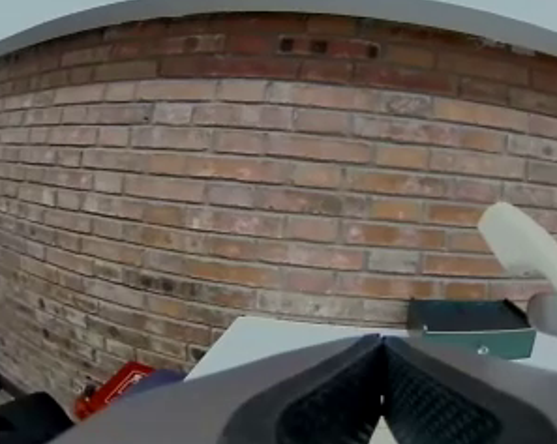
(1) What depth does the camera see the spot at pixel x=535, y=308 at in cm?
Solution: Approximately 11.4 cm.
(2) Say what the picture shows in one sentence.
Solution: The picture shows a wrist or gripper camera's view of a white surface holding a dark green box, in front of a brick wall.
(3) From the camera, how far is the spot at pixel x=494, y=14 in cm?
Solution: Approximately 33.5 cm.
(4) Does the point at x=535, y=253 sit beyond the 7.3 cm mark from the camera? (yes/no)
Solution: Yes.
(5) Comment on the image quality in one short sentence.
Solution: The image is somewhat soft and low in detail, with wide-angle distortion that makes the rows of bricks look curved.
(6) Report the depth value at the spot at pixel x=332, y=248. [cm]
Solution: Approximately 61.9 cm.
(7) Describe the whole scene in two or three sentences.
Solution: A weathered brick wall in reds, tans and browns fills most of the view, with a white surface in front of it. A dark green box with a black top sits on that surface toward the right, near a pale rounded object that enters from the right edge. Dark gripper parts cross the bottom of the view, and a red object lies at the lower left.
